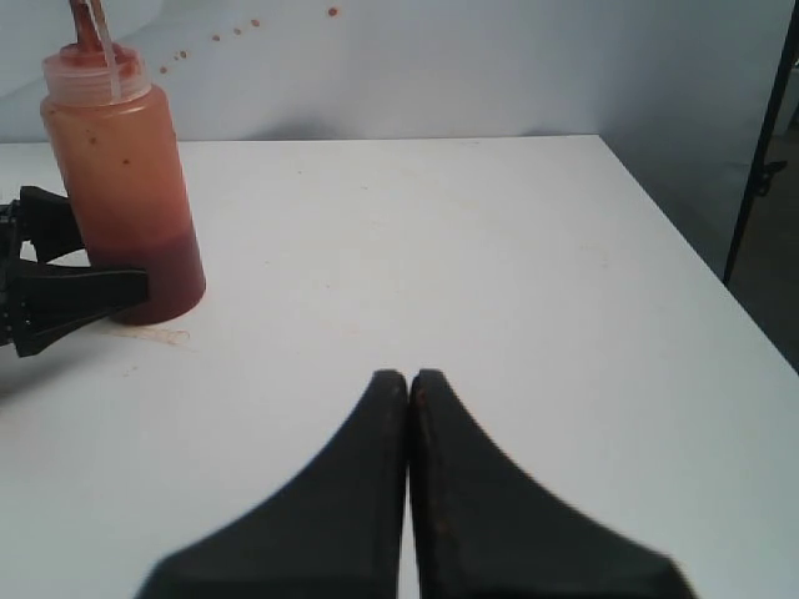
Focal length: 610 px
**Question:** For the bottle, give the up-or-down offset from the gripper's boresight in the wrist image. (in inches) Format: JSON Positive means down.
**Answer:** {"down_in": -1.4}

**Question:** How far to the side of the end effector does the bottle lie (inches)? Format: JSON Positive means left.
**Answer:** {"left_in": 6.4}

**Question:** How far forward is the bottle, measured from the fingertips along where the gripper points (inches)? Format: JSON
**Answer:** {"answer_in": 10.2}

